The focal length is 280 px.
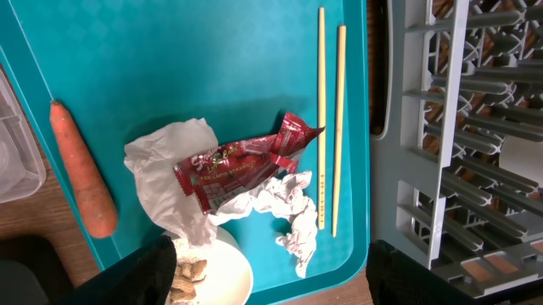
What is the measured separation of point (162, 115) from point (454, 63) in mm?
240

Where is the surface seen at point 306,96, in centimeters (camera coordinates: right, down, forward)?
(3.4, -5.7, 27.7)

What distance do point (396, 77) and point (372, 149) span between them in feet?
0.289

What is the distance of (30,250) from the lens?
0.843ft

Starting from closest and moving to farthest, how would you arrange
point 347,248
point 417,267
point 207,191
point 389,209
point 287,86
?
point 417,267 → point 207,191 → point 287,86 → point 389,209 → point 347,248

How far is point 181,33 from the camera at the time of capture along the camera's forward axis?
0.780 ft

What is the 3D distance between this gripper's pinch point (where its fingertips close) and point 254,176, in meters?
0.146

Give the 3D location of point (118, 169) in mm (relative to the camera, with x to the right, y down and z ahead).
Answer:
(-149, 15, 265)

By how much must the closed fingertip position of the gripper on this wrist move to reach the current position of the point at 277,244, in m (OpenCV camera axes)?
(0.006, 0.076, 0.237)

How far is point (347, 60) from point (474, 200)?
0.593 ft

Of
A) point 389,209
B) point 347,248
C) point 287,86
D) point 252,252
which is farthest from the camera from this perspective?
point 347,248

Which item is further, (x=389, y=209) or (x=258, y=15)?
(x=389, y=209)

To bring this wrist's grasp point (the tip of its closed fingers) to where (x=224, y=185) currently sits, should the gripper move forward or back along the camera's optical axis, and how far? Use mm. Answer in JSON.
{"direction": "forward", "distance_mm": 144}

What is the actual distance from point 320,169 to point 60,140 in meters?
0.246

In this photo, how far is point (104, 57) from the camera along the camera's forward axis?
0.232 meters

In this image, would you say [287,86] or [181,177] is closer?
[181,177]

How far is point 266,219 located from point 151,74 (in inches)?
7.59

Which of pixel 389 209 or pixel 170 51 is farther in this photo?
pixel 389 209

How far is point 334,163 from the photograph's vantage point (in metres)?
0.308

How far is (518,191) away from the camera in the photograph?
1.150 feet

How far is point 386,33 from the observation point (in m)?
0.247

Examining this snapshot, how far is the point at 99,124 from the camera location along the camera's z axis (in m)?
0.249

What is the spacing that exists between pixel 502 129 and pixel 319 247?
0.236 metres

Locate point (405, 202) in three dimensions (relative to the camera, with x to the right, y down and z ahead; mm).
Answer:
(135, 49, 278)

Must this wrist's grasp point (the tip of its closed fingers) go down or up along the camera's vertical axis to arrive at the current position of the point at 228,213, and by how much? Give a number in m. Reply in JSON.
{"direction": "down", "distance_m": 0.023}

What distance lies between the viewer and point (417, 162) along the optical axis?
24.4 centimetres

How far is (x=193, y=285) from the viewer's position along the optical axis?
299 millimetres
